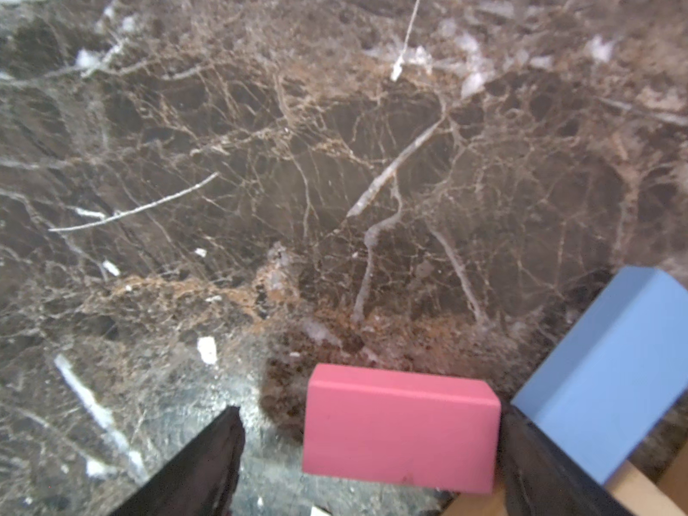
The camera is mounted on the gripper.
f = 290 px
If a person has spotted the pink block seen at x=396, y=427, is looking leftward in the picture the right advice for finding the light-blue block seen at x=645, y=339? No
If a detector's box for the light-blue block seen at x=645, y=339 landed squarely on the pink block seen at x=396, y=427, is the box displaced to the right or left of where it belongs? Left
